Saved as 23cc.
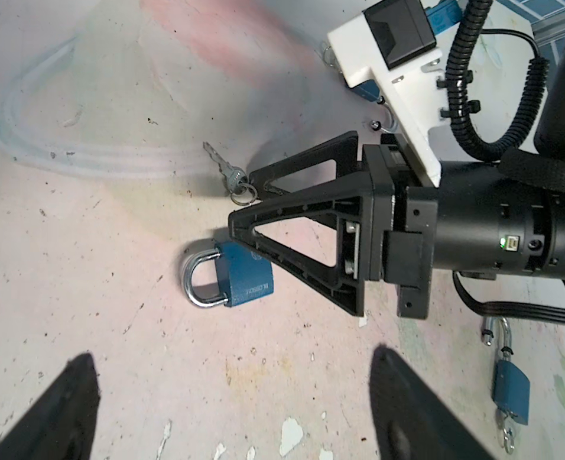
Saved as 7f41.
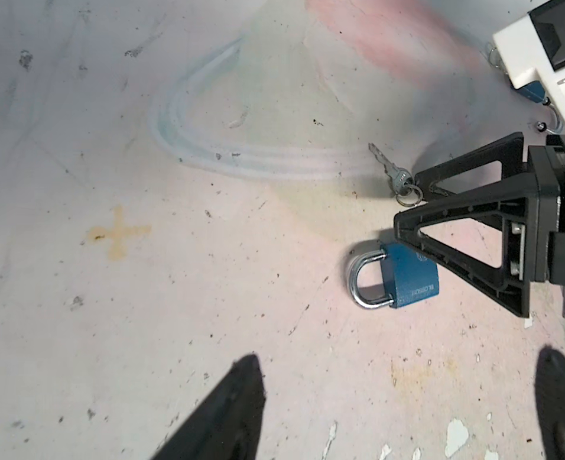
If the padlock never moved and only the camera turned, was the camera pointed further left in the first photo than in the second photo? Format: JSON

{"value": "no"}

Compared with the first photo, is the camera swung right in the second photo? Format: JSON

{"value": "no"}

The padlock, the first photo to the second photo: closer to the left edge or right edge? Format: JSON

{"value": "right edge"}

